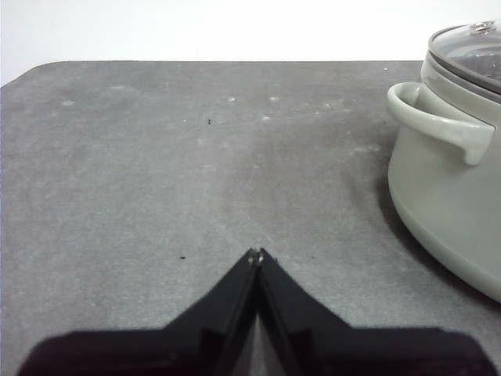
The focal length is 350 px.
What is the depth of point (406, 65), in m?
0.686
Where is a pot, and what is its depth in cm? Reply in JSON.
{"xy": [444, 168], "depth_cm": 22.4}
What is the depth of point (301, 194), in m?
0.345
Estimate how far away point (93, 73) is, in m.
0.638
